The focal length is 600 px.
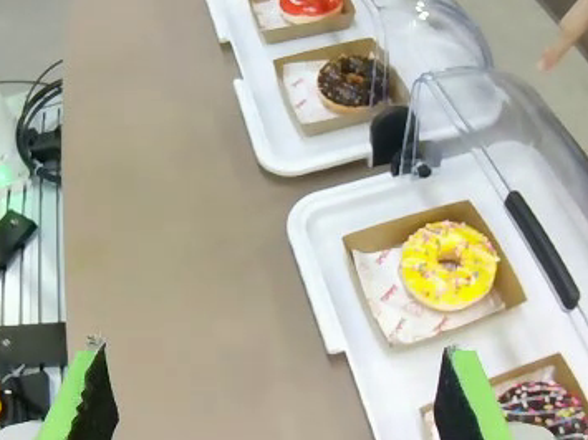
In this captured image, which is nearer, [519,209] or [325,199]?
[519,209]

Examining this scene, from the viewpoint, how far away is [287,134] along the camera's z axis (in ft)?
2.327

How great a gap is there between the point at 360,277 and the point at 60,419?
19.23 inches

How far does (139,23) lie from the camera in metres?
0.904

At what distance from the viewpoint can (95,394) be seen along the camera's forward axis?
13.2cm

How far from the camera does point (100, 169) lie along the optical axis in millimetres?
721

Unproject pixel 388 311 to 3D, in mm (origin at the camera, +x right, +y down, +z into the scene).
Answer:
(91, 88, 567)

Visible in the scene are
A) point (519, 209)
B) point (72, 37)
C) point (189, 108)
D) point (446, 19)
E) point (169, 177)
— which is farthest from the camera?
point (72, 37)

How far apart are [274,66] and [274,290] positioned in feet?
1.089

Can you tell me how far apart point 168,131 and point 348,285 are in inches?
12.62

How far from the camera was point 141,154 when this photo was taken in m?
0.730

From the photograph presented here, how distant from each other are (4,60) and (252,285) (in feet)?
7.555

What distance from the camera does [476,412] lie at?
0.119 m

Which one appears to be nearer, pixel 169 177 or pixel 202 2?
pixel 169 177

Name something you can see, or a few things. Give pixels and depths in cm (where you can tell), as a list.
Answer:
- yellow donut (449, 263): 56.6 cm
- sprinkled donut (544, 414)

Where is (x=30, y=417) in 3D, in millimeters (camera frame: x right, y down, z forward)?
(-321, 249, 668)

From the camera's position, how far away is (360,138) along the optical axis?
68.7 centimetres

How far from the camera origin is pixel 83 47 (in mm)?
885
